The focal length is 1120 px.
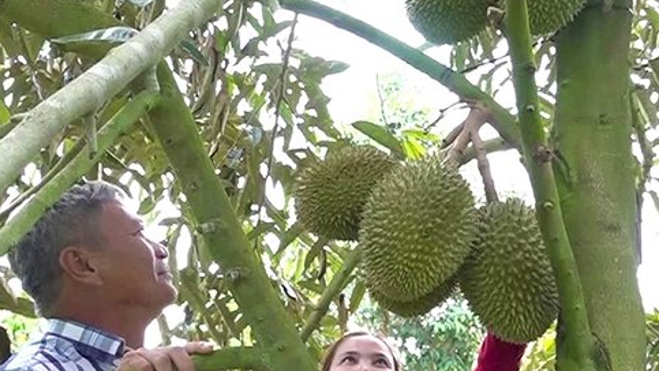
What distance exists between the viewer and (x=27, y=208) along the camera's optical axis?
63cm

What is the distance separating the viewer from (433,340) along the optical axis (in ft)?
27.9

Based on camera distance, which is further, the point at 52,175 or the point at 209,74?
the point at 209,74

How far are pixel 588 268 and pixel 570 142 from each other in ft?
0.50

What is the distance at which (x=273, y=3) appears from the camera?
69 centimetres

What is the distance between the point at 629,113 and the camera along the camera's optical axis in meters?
1.25

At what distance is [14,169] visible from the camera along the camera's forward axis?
0.42m

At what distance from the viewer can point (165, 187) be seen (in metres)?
2.10

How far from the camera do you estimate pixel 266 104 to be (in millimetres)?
1914

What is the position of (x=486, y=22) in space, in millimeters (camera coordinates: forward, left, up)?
(1435, -202, 209)

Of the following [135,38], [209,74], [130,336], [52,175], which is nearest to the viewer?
[135,38]

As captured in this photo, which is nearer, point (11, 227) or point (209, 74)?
point (11, 227)

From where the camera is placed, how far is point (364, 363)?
7.24 feet

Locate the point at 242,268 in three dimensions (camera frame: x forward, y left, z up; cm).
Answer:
(100, 8, -7)

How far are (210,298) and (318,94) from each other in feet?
1.60

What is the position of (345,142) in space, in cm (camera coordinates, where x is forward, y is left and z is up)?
(166, -2, 6)

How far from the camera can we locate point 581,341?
1.09 meters

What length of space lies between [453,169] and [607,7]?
0.26 metres

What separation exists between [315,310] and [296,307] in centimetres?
60

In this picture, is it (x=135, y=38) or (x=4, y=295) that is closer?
(x=135, y=38)

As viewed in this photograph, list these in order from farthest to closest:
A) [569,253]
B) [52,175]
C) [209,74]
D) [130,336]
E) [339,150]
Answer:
[130,336] → [339,150] → [209,74] → [569,253] → [52,175]

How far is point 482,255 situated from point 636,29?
3.95 ft

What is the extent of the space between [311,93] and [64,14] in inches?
33.9
